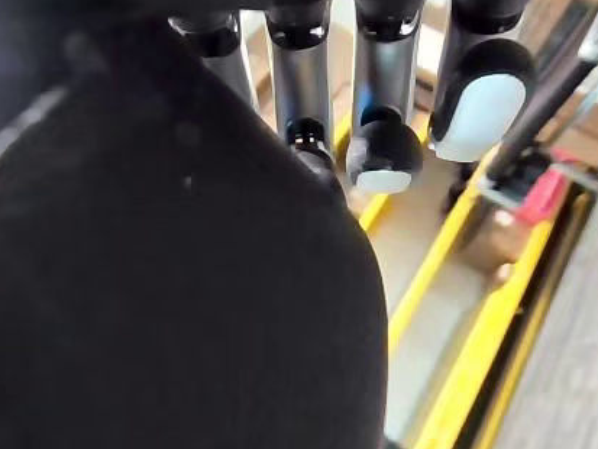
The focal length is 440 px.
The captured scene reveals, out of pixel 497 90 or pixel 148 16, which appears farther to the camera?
pixel 497 90

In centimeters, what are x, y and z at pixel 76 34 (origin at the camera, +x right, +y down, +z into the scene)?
(-2.3, -2.0, 4.6)

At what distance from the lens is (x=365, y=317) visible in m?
0.070

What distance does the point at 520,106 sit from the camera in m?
0.100

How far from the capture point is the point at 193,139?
5.6cm

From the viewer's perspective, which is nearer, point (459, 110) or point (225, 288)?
point (225, 288)

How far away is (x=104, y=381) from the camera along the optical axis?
4.3 centimetres

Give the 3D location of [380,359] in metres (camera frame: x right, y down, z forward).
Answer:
(0.014, 0.023, 0.074)

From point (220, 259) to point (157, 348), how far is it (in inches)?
0.50

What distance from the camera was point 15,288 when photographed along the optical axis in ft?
0.135

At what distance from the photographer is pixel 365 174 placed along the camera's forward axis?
4.76 inches

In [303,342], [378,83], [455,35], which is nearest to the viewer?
[303,342]

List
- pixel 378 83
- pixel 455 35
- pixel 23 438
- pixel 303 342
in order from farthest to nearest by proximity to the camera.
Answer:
pixel 378 83 → pixel 455 35 → pixel 303 342 → pixel 23 438

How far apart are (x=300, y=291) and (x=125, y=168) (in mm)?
28

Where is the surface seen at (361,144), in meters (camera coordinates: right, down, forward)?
(0.017, -0.023, 0.123)

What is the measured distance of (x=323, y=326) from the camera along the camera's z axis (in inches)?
2.48

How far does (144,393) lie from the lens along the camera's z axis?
1.79 inches

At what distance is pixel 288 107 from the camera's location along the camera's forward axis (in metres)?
0.121

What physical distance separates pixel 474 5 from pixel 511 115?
0.032m

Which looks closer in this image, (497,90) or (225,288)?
(225,288)

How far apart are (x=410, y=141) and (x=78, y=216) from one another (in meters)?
0.097

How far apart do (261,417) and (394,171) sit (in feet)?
0.269
